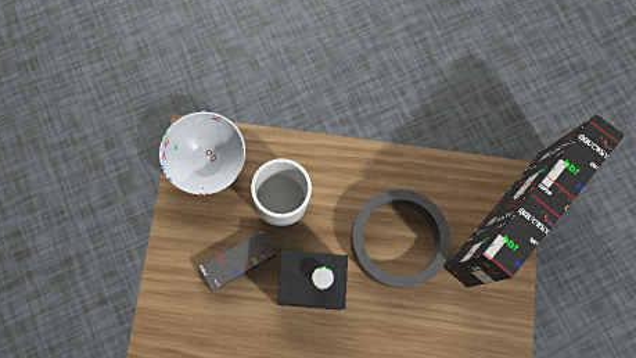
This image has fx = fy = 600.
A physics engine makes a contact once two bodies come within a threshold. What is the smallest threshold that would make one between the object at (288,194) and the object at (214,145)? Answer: 0.017 m
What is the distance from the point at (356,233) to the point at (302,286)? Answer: 0.081 m
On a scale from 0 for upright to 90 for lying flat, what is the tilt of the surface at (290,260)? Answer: 90°
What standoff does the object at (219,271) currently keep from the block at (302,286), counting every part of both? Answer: 0.005 m
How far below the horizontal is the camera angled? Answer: 75°
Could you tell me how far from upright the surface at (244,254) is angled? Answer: 90°
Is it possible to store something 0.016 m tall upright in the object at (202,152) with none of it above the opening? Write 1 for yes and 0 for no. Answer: 1
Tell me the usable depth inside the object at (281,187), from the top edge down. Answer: 0.052 m
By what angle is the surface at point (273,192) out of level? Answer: 0°
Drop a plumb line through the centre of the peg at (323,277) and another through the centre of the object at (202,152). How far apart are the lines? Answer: 0.170 m
